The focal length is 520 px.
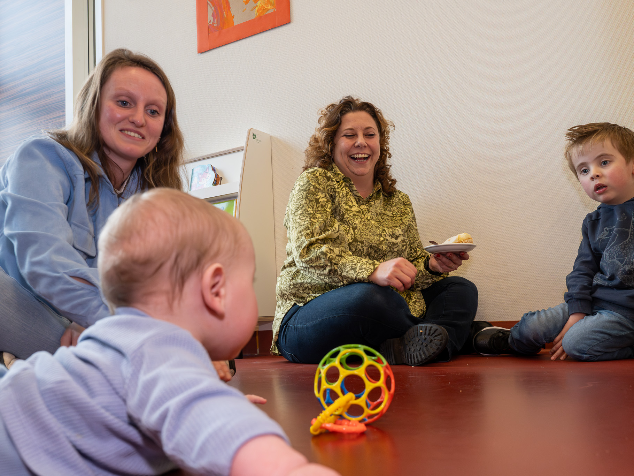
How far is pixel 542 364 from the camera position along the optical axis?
1.54 meters

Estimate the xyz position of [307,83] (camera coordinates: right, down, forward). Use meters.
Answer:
(-0.05, -0.78, 2.65)

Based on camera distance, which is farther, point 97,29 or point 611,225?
point 97,29

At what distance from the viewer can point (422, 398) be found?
3.28 feet

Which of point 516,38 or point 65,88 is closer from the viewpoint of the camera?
point 516,38

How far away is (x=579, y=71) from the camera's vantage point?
2.06 metres

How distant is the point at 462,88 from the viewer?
227cm

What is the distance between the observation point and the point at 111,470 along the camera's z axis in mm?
514

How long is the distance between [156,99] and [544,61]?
1.59 m

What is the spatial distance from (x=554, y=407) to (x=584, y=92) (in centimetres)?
161

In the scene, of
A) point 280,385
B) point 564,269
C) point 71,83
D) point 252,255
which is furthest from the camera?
point 71,83

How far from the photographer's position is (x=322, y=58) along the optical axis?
8.55 feet

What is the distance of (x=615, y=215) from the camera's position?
68.0 inches

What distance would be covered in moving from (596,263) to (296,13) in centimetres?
186

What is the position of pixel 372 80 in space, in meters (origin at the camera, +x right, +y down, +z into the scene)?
(0.26, -0.75, 2.48)

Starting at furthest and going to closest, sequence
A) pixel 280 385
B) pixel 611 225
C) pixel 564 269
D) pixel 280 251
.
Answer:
pixel 280 251
pixel 564 269
pixel 611 225
pixel 280 385

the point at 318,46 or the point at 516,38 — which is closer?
the point at 516,38

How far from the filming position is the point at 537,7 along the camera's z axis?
2.13m

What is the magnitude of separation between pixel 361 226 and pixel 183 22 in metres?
1.89

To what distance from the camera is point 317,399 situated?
3.39 feet

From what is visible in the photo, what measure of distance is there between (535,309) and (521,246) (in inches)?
10.3

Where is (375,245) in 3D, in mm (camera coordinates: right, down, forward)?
(218, 29, 1946)

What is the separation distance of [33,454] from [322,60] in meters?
2.41
